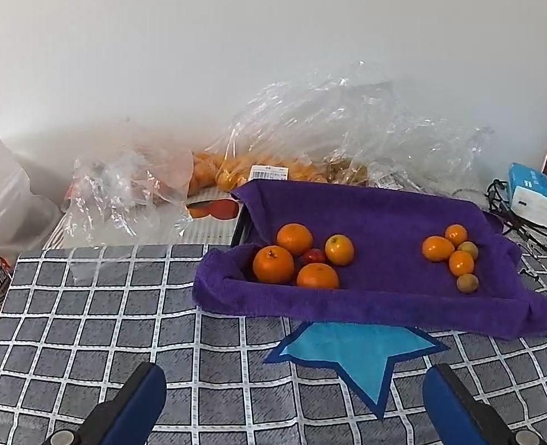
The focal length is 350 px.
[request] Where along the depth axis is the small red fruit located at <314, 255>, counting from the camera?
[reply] 0.370 m
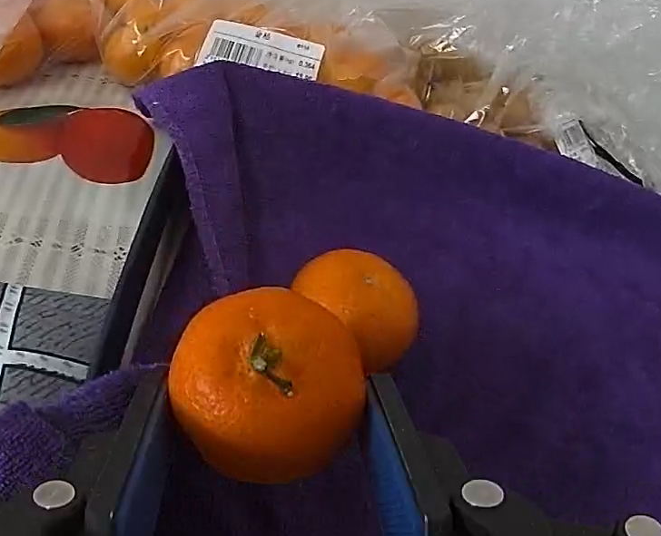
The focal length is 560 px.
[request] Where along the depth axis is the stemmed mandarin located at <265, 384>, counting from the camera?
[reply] 0.099 m
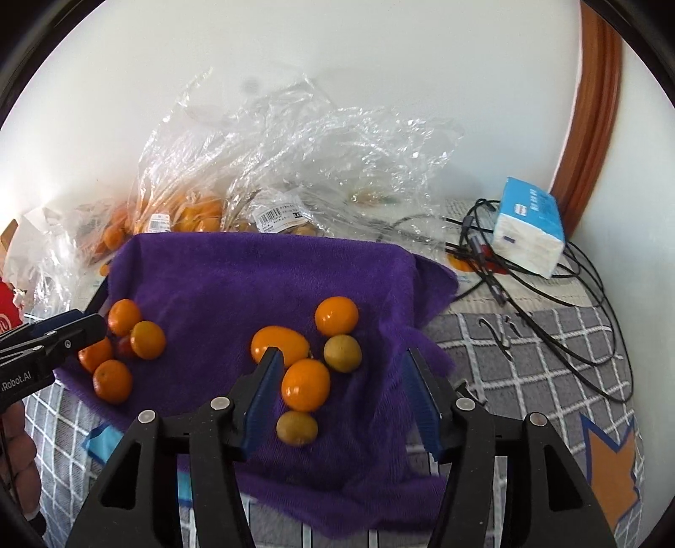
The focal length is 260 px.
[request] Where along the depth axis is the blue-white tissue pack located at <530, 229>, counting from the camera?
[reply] 0.226 m
